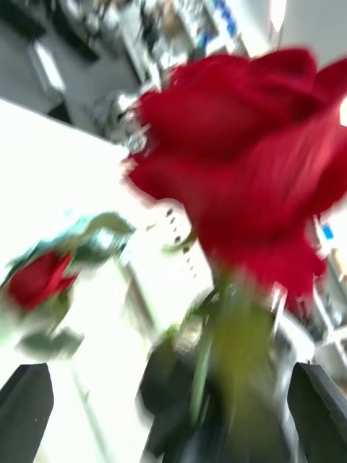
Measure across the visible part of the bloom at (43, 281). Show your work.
Real size: about 4.6 cm
Edge pixels: (31, 262), (51, 295)
Size in the image = sqrt((51 - 31)^2 + (295 - 262)^2) = 39 px
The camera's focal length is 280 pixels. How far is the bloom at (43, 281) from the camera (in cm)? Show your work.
Depth = focal length * real size / size in the image = 280 * 4.6 / 39 = 33.0 cm
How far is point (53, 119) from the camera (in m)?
2.101
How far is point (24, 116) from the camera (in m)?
0.523
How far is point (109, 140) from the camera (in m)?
2.209
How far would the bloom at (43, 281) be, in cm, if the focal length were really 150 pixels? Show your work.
Depth = focal length * real size / size in the image = 150 * 4.6 / 39 = 17.7 cm
